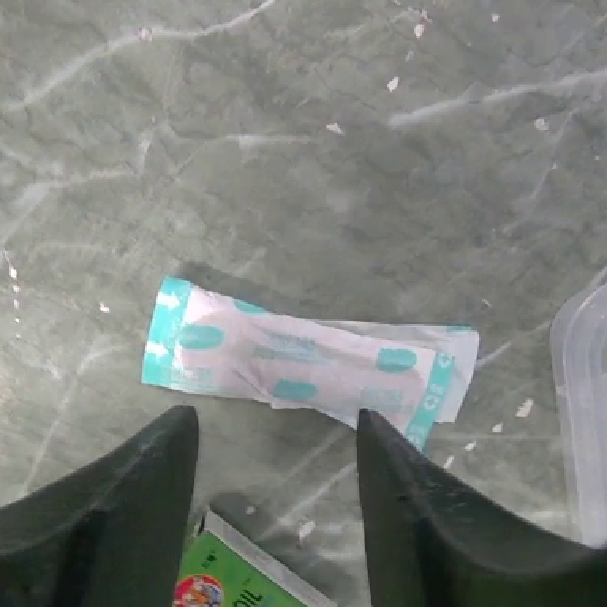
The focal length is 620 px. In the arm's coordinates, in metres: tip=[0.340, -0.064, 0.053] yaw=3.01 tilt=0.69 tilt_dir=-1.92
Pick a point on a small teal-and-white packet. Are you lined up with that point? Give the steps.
Small teal-and-white packet: at (215, 345)
Going straight down, the gripper lands at: (282, 384)
Error right in the picture ~ -0.020 m
Error up in the picture ~ 0.013 m
Picture right, in the arm's axes = (cos(yaw), sin(yaw)) = (cos(3.01), sin(3.01)) = (-0.991, 0.131)
Picture up, in the arm's axes = (-sin(yaw), cos(yaw)) = (-0.131, -0.991)
Move = error right * picture right + error up * picture up = -0.020 * (-0.991, 0.131) + 0.013 * (-0.131, -0.991) = (0.018, -0.016) m
Goal = tip + move = (0.340, -0.064) + (0.018, -0.016) = (0.358, -0.080) m
Length of the move = sqrt(0.018**2 + (-0.016)**2) = 0.024 m
Lined up (within 0.02 m)? 0.024 >= 0.02, so no
